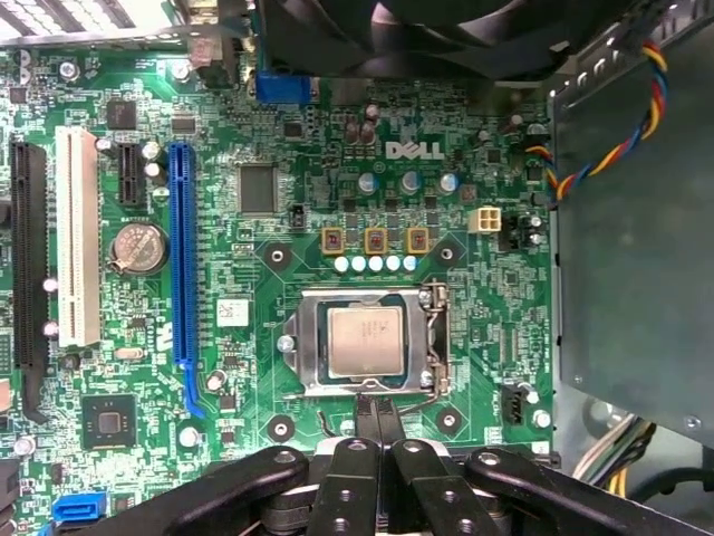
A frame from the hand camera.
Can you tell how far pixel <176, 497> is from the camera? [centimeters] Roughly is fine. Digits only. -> 9
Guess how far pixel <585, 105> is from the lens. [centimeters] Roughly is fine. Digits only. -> 19
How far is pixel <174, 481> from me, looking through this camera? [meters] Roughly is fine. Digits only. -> 0.19
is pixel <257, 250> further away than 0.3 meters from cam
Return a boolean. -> False
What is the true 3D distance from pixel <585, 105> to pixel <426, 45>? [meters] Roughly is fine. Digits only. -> 0.09
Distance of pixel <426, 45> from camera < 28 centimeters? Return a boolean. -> True
